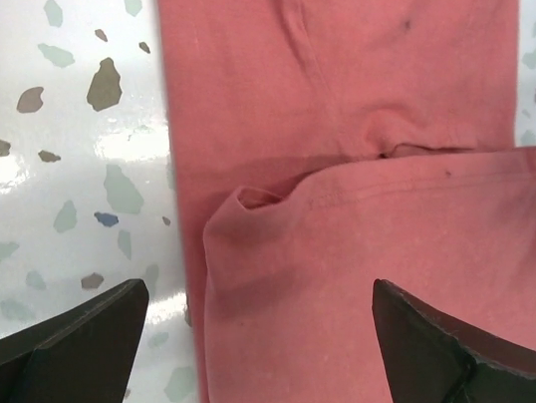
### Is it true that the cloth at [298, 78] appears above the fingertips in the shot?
yes

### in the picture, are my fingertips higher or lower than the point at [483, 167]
lower

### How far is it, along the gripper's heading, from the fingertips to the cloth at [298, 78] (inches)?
about 5 inches

